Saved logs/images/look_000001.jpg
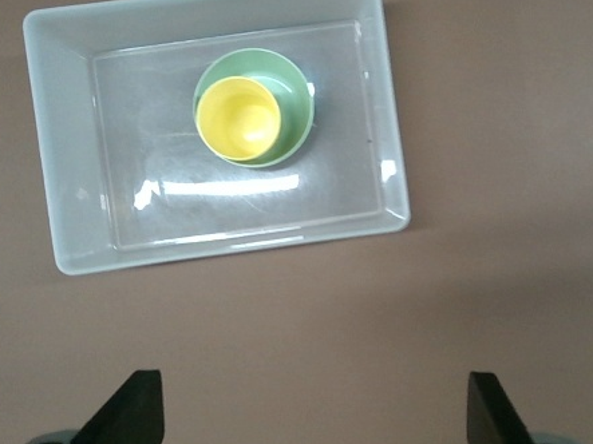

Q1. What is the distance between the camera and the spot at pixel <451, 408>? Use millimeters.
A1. about 562 millimeters

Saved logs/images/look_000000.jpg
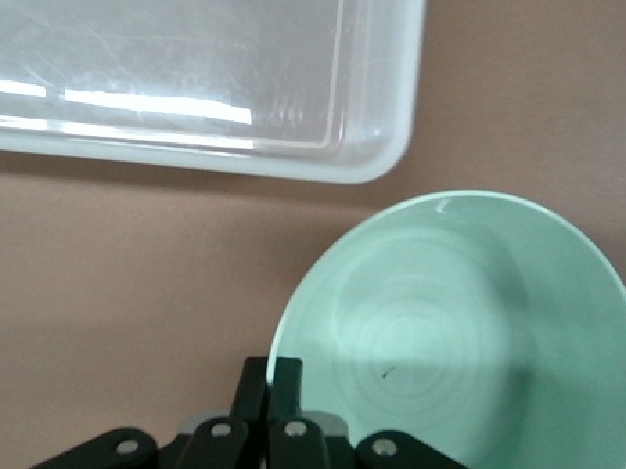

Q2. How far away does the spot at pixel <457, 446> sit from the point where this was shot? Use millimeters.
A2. about 202 millimeters

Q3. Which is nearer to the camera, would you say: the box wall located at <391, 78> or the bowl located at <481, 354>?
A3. the box wall

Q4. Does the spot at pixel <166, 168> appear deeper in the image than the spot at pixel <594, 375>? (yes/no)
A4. yes

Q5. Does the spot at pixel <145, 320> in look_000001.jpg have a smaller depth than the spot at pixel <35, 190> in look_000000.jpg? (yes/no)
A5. no

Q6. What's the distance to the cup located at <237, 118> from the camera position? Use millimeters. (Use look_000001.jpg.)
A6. about 509 millimeters

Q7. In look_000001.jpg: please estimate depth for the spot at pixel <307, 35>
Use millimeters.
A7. about 562 millimeters

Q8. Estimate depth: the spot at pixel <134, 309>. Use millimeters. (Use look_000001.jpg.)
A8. about 585 millimeters

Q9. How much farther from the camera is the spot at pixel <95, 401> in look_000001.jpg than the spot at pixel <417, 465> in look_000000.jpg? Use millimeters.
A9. 484 millimeters

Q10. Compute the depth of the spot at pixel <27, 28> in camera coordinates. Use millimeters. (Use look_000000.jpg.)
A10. about 226 millimeters

